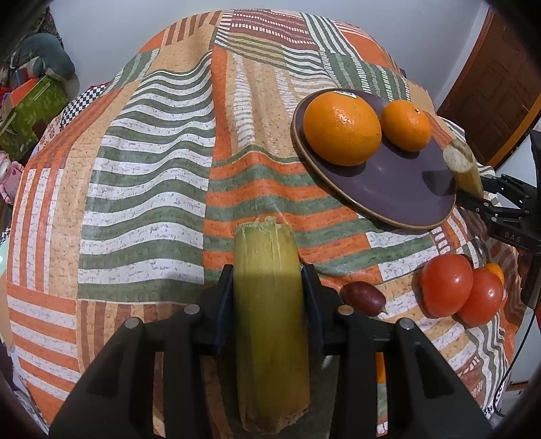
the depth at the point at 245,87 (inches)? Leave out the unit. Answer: 6.9
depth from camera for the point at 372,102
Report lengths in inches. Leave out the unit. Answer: 8.2
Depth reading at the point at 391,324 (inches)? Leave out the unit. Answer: 2.7
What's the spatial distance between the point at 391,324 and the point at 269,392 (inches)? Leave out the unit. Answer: 2.3
